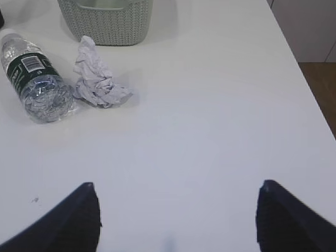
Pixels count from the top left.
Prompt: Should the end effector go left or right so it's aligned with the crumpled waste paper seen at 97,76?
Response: left

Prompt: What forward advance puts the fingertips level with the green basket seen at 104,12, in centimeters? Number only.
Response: 39.9

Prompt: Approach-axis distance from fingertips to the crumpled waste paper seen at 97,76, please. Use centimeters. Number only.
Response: 29.5

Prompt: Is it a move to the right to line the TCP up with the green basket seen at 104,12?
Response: No.

